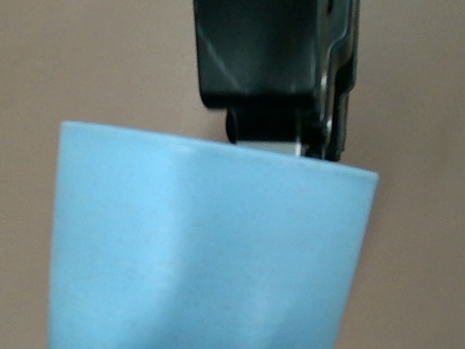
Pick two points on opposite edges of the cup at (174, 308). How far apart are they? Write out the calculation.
Actual size ~ 6.4 cm
Edge pixels: (51, 292), (336, 331)
Apparent size = sqrt((336 - 51)**2 + (331 - 292)**2) = 288 px
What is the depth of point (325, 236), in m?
0.084
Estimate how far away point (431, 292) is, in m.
0.483
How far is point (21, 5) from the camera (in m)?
0.522
